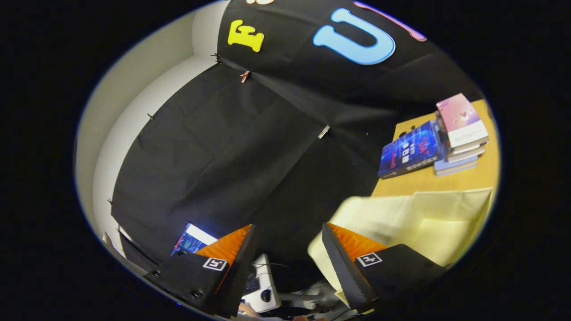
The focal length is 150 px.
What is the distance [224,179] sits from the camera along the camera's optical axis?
0.74m

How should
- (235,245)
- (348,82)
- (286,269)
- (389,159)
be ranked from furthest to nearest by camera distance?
1. (286,269)
2. (348,82)
3. (389,159)
4. (235,245)

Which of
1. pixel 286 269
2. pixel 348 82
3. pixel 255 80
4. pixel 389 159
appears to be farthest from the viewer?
pixel 255 80

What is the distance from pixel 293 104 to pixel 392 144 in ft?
2.17

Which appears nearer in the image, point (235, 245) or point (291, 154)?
point (235, 245)

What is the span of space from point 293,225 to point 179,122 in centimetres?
107.7

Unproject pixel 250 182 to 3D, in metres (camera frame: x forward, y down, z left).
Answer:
(0.763, 0.098, 0.209)

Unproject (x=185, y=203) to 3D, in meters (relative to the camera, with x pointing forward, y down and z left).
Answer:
(0.686, 0.255, 0.621)

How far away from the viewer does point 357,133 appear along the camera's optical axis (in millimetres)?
786

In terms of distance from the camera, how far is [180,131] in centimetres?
75.8

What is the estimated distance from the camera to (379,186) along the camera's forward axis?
1.559ft

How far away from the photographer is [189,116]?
0.78 meters

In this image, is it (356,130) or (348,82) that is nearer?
(348,82)

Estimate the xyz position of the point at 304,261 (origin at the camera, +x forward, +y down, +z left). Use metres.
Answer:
(0.720, 0.677, -0.094)

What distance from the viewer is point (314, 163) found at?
81.5cm

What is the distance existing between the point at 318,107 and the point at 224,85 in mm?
718

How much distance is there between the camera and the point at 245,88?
33.96 inches

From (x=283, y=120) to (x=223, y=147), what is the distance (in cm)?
40.1

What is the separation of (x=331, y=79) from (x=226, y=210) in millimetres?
966

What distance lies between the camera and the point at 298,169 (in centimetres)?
80.2

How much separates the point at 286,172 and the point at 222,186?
36.7 cm

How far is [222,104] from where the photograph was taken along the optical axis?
0.82m

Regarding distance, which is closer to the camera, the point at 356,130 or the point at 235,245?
the point at 235,245
